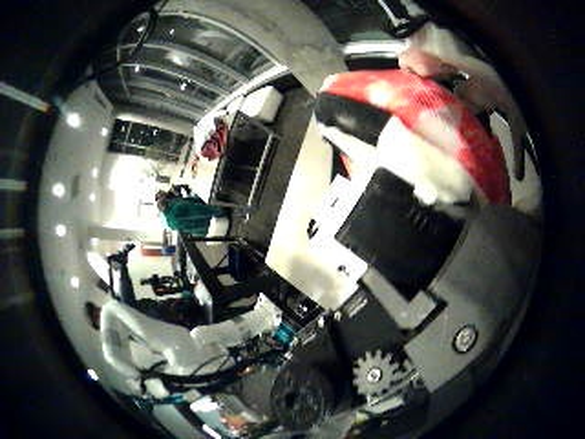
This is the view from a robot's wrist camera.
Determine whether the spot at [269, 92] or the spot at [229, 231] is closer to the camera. The spot at [269, 92].
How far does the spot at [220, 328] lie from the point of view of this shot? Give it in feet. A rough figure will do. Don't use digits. One foot.
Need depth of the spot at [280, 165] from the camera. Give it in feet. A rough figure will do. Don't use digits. Five feet.
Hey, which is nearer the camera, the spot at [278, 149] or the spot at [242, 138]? The spot at [278, 149].
